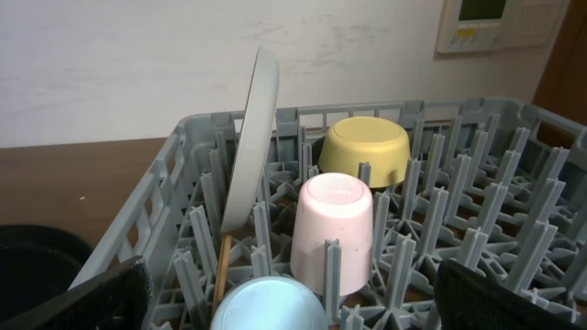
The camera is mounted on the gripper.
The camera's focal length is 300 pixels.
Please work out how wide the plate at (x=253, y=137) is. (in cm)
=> 2.3cm
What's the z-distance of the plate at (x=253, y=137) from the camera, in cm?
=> 22.9cm
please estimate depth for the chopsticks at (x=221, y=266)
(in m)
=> 0.288m
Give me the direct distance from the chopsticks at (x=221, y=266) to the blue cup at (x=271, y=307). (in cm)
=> 14.4cm
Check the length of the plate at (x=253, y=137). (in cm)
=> 15.4cm
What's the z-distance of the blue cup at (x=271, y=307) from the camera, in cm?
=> 15.7cm
